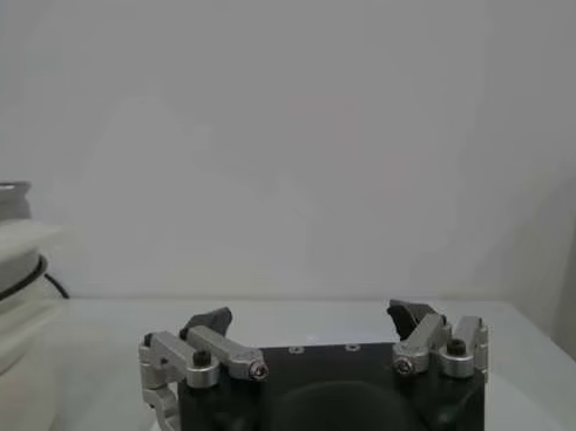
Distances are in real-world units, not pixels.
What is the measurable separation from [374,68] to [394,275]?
323 millimetres

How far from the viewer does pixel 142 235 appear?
25.12 inches

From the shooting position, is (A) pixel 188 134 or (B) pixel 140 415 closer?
(B) pixel 140 415

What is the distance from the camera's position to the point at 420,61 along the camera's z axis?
0.556 metres

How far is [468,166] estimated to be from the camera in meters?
0.585

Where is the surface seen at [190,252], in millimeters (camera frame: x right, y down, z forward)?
(-161, 61, 640)

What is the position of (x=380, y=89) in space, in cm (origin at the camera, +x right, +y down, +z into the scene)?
(13.6, -18.5, 56.8)

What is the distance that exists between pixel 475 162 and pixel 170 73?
0.478 metres

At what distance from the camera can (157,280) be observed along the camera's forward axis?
2.144 ft

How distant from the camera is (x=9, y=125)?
0.612 m

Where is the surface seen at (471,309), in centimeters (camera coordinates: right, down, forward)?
(28.3, 14.6, 59.0)

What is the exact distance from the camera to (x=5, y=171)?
628mm

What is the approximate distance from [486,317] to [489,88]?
33.5cm

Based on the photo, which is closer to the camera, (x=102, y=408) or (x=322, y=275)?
(x=102, y=408)

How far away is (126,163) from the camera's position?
0.614 m

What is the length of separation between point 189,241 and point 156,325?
0.143m

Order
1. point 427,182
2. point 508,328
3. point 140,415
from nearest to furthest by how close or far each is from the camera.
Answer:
point 140,415 → point 508,328 → point 427,182

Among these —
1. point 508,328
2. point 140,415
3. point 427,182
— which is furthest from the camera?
point 427,182

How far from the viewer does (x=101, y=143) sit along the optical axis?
609mm

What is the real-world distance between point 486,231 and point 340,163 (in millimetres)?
255

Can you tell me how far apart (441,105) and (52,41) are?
58.9 cm

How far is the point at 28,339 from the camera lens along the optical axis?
0.893 ft
